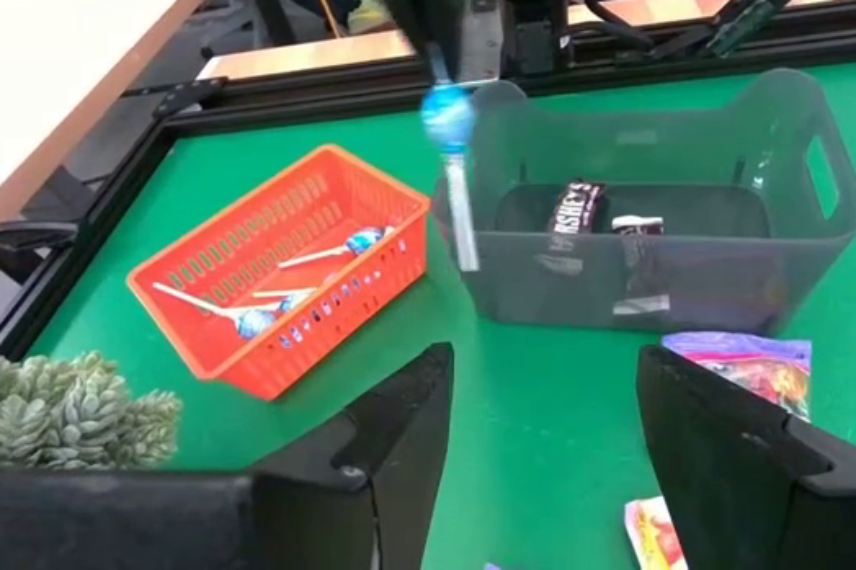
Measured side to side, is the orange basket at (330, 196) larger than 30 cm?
No.
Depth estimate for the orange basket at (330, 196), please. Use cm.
37.8 cm.
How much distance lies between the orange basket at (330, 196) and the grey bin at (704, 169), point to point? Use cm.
25.8 cm.
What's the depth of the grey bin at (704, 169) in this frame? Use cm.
34.8 cm.
